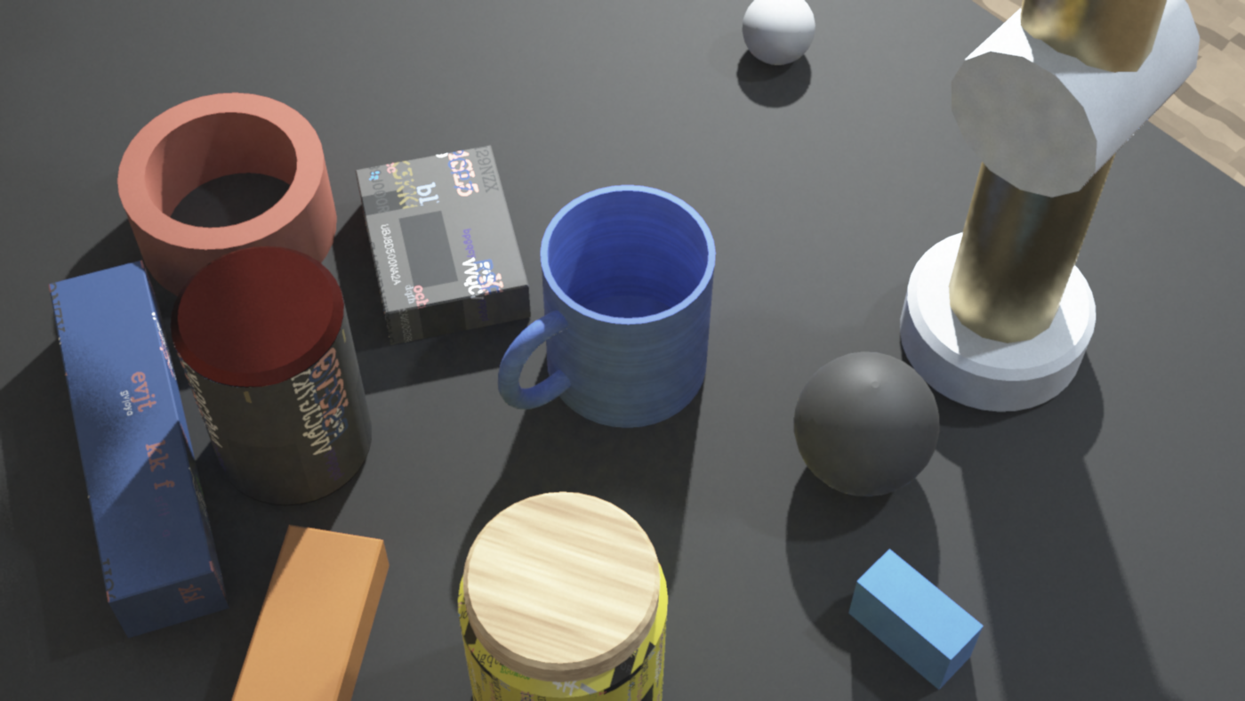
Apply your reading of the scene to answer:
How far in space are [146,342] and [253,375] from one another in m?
0.121

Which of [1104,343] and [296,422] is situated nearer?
[296,422]

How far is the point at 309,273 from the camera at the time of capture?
2.409 ft

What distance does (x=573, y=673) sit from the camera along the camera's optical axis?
63.1 cm

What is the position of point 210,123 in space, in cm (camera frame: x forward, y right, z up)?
(87.4, -21.3, 11.7)

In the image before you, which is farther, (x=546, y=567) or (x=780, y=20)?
(x=780, y=20)

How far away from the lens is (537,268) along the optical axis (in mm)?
874

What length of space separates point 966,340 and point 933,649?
0.160m

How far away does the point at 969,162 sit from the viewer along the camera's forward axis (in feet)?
3.003

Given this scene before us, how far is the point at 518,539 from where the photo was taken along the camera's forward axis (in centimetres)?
65.6

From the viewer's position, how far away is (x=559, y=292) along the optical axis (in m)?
0.758

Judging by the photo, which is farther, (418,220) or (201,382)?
(418,220)

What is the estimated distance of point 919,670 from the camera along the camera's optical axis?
0.747 meters

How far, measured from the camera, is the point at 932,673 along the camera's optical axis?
73.9cm

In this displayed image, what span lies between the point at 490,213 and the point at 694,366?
0.138 metres

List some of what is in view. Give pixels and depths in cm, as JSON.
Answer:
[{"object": "ball", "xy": [778, 30], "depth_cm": 92.4}]

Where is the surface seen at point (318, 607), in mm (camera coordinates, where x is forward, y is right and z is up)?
(736, -132, -112)

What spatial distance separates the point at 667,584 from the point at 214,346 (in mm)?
229
